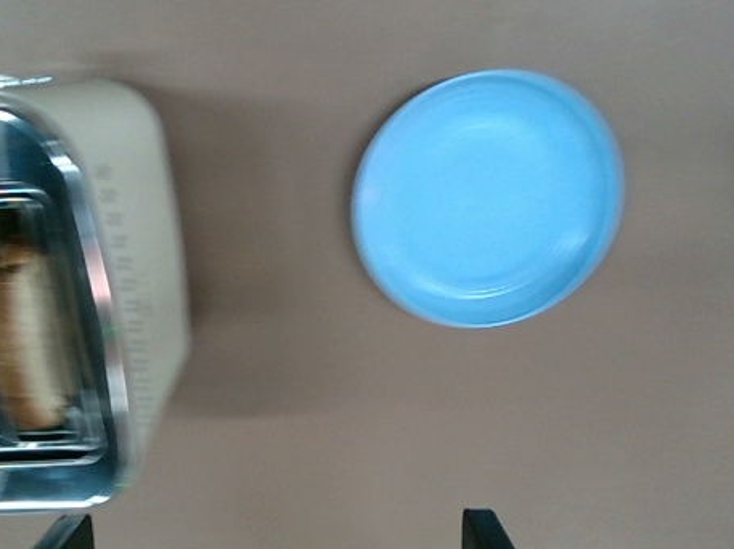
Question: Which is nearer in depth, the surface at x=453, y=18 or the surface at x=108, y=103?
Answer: the surface at x=108, y=103

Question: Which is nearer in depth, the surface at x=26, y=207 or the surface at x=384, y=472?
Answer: the surface at x=26, y=207

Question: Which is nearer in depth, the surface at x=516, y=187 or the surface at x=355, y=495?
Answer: the surface at x=516, y=187

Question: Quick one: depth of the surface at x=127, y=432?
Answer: 35.5 cm

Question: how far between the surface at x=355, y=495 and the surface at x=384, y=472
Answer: 3.8 cm

